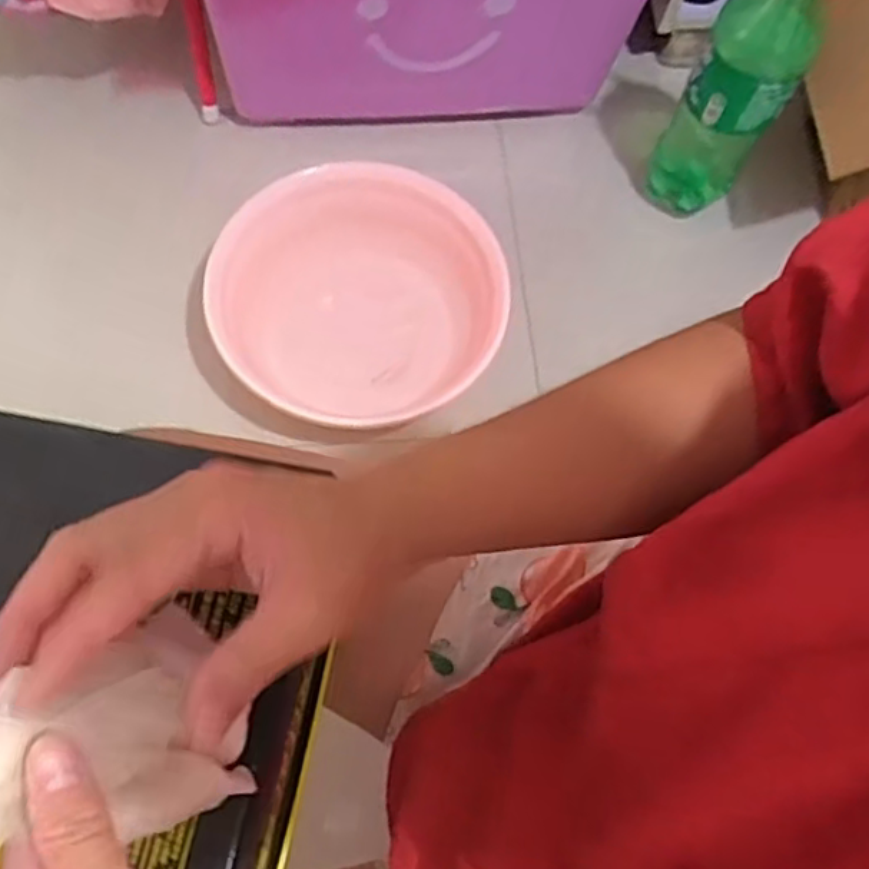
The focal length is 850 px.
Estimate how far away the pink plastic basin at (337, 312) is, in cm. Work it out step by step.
Edges: (200, 296), (511, 296)
True size ≈ 34.6 cm
Size in pixels = 511 - 200 = 311 px
Depth = focal length × true size / size in pixels = 850 × 34.6 / 311 = 94.6 cm
